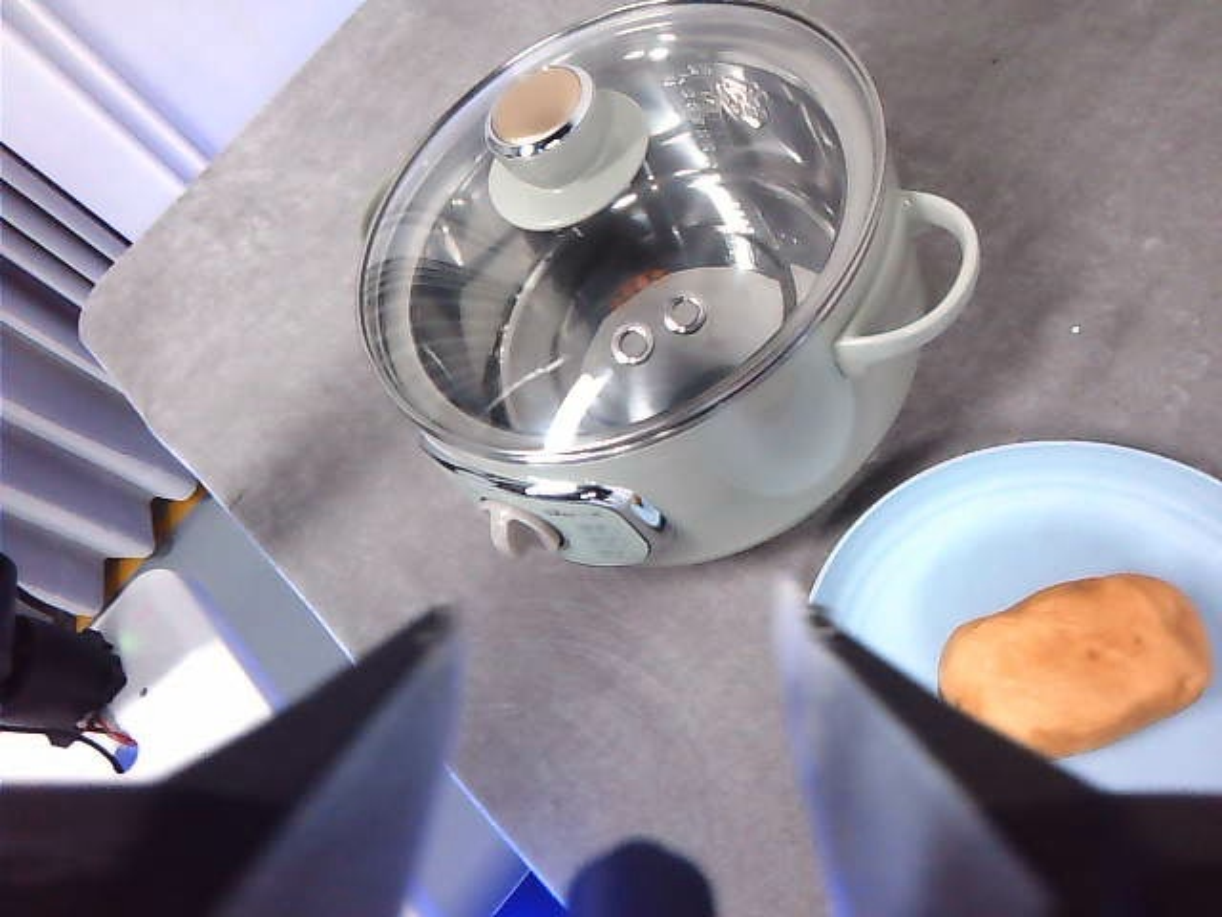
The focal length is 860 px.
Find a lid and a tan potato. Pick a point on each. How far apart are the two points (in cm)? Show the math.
Lid: pixel (707, 151), depth ≈ 43.9 cm
Tan potato: pixel (1100, 658), depth ≈ 29.7 cm
Gap in the image plane ≈ 25.5 cm
Depth gap = 43.9 - 29.7 = 14.2 cm
Distance = √(gap in the image plane² + depth gap²) = √(25.5² + 14.2²) = 29.2 cm
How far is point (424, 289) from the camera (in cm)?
42.3
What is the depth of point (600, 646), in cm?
43.0
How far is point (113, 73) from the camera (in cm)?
122.7
